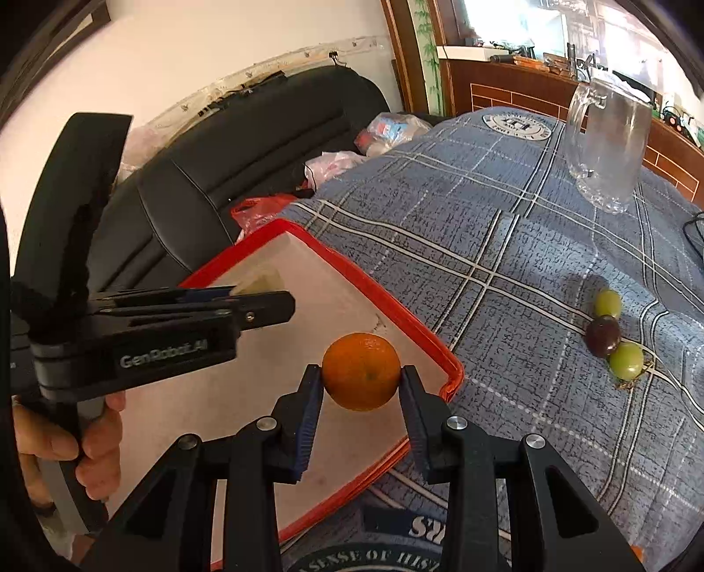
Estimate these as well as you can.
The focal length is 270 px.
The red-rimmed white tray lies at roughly 19.4 cm from the camera.
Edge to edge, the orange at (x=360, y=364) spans 3.4 cm.
